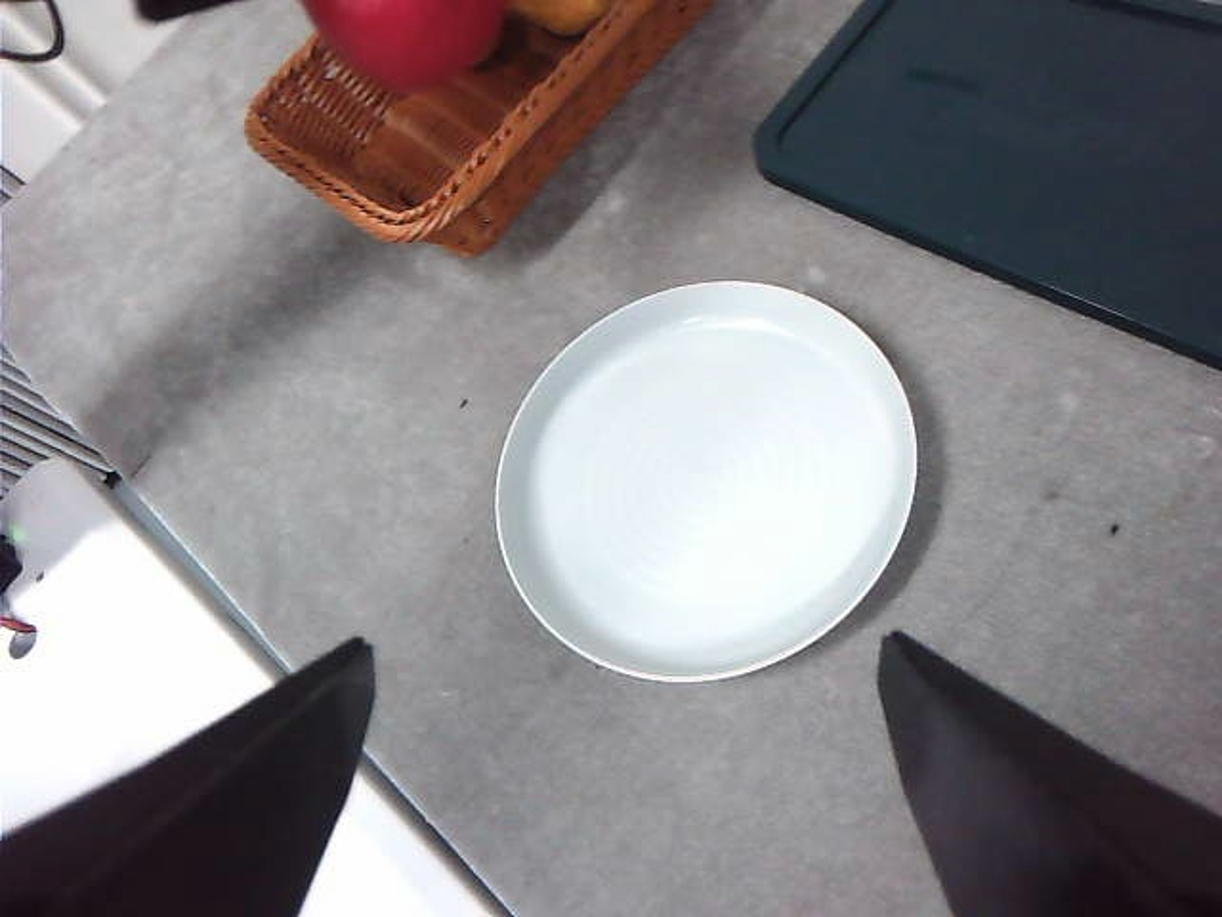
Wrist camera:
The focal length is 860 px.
Prompt: How broad is the empty white plate, in inches? Number only.
Response: 7.3

Prompt: Which sits in front relative to the camera, the dark tray or the wicker basket?
Response: dark tray

Prompt: Determine whether the empty white plate or the tomato is closer to the camera.
Response: tomato

